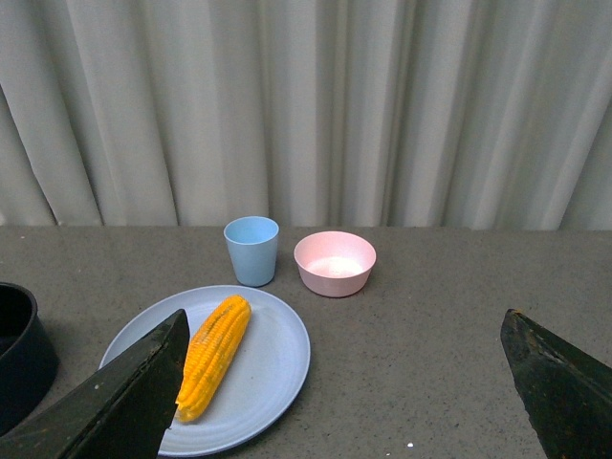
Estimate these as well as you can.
**Question:** What's the z-distance of the spot at (471,123) from the camera? Use metres. Return JSON.
**Answer:** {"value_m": 0.660}

**Question:** The spot at (511,229) or the spot at (491,31), which one's closer? Return JSON.
**Answer:** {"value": "spot at (491,31)"}

**Question:** Tell me which of the spot at (158,408) and the spot at (328,123) is more distant from the lens. Return JSON.
**Answer:** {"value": "spot at (328,123)"}

